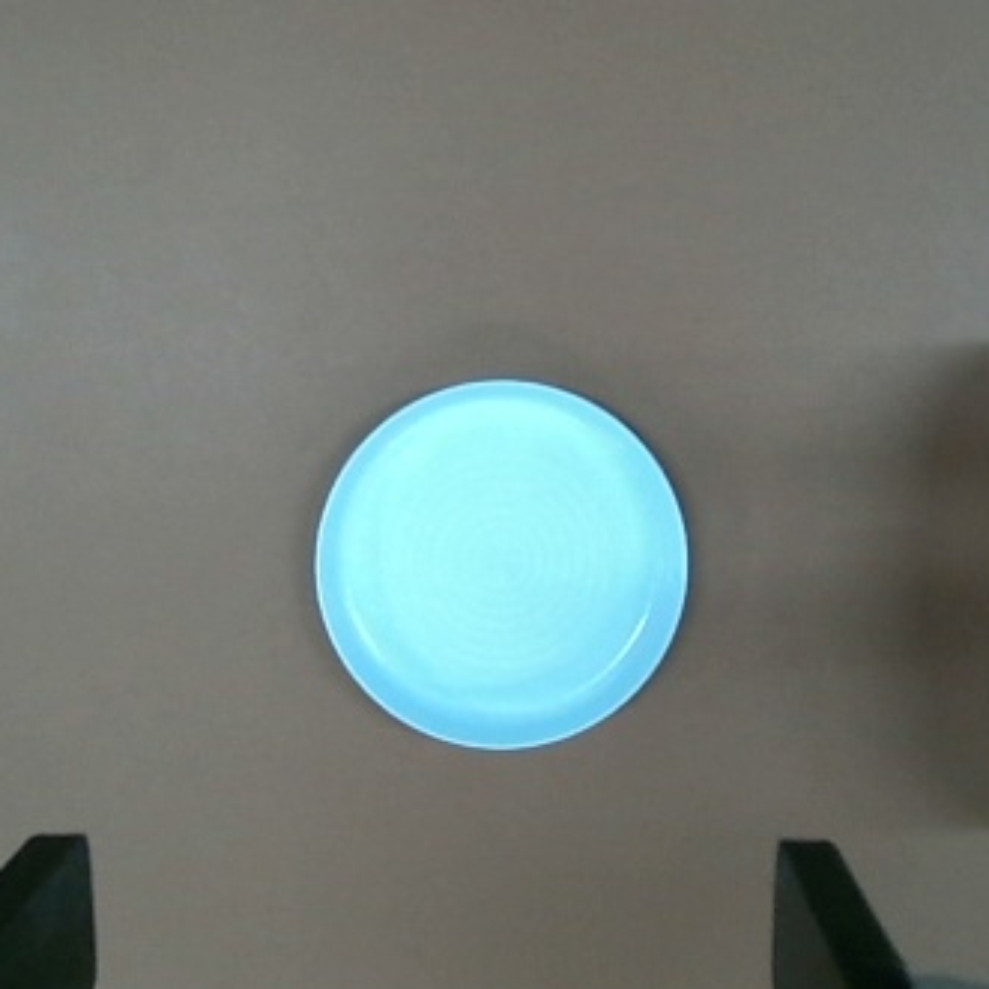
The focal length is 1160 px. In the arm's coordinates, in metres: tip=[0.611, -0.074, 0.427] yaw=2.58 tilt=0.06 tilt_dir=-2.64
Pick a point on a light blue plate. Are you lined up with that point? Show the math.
Light blue plate: pixel (500, 542)
Going straight down, the gripper lands at: (464, 557)
Error right in the image ≈ 0.019 m
Error up in the image ≈ 0.007 m
Image right, in the arm's axes = (cos(yaw), sin(yaw)) = (cos(2.58), sin(2.58)) = (-0.846, 0.533)
Image up, in the arm's axes = (-sin(yaw), cos(yaw)) = (-0.533, -0.846)
Move = error right × image right + error up × image up = 0.019 × (-0.846, 0.533) + 0.007 × (-0.533, -0.846) = (-0.020, 0.004) m
Target = tip + move = (0.611, -0.074) + (-0.020, 0.004) = (0.591, -0.070) m
Length of the move = √((-0.020)² + 0.004²) = 0.02040 m
Lined up (within 0.02 m)? 0.02040 ≥ 0.02, so no
